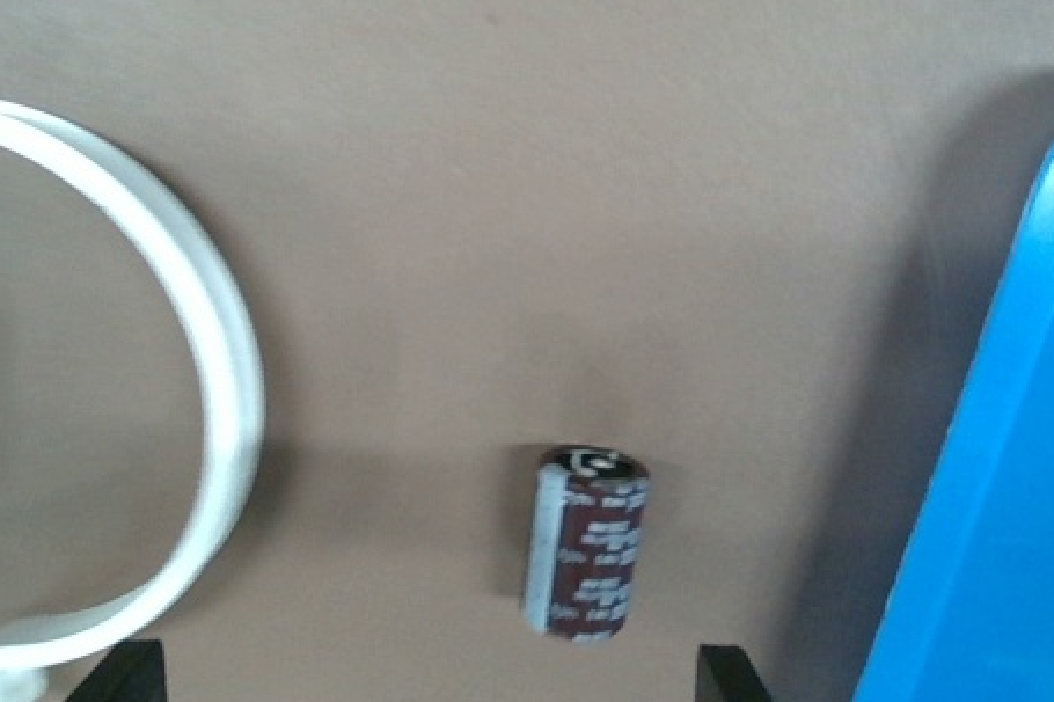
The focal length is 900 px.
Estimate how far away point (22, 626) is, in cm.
27.2
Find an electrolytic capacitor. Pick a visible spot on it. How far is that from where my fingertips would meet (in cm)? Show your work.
Where the fingertips would meet: pixel (430, 692), depth ≈ 16.4 cm
Electrolytic capacitor: pixel (589, 487), depth ≈ 22.9 cm
Ahead = object depth - fingertip depth = 22.9 - 16.4 = 6.5 cm
Right of the fingertips ≈ 3.6 cm
Down from the fingertips ≈ -2.8 cm
Distance = sqrt(ahead^2 + right^2 + down^2) = sqrt(6.5^2 + 3.6^2 + (-2.8)^2) = 7.9 cm
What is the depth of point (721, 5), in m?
0.23
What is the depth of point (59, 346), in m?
0.26
